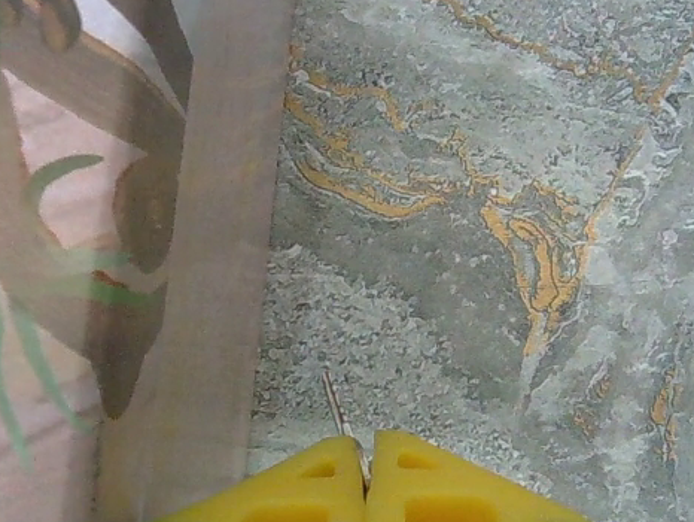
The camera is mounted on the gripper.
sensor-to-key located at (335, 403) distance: 13.5 cm
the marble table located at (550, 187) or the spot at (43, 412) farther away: the marble table located at (550, 187)
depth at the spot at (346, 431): 13.5 cm
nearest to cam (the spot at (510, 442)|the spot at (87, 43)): the spot at (87, 43)
